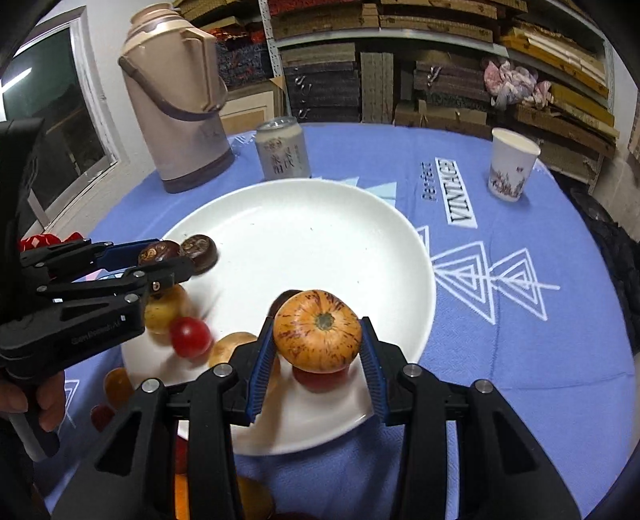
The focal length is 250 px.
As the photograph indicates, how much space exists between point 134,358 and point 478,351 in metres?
0.257

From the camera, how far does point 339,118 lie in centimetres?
115.3

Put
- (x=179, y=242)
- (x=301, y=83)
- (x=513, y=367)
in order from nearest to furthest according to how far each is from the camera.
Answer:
(x=513, y=367) < (x=179, y=242) < (x=301, y=83)

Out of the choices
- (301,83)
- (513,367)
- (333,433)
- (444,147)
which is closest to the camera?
(333,433)

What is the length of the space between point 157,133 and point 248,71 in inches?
46.64

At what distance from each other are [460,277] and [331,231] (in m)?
0.129

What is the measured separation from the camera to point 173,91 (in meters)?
0.267

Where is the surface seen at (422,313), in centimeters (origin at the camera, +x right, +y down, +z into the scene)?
(6.6, 3.1, 14.1)

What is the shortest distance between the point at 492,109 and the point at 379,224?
3.892ft

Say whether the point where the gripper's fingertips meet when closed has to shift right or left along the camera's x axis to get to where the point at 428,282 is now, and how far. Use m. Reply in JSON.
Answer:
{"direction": "right", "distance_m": 0.074}

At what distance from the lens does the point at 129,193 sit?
445mm

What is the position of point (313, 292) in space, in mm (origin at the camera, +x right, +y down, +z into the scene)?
(-1, 14, 114)

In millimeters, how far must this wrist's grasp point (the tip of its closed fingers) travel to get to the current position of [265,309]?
75

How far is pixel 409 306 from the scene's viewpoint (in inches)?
6.09

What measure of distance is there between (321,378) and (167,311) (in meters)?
0.120

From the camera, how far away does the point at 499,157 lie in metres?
0.225

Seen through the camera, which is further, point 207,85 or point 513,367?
point 207,85

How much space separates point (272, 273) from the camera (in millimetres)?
215

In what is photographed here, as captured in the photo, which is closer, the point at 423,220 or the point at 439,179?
the point at 423,220

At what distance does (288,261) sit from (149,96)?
1.149 feet

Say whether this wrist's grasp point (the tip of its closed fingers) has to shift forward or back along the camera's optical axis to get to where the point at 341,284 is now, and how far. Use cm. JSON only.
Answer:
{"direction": "forward", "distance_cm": 6.8}

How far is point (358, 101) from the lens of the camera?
1.046 metres

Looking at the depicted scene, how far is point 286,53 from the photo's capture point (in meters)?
0.931

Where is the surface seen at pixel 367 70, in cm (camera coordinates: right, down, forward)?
(24.8, -94.4, 90.9)

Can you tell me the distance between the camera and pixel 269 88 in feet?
3.381

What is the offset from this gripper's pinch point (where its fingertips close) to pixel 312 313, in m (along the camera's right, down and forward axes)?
(-0.003, -0.015, -0.025)
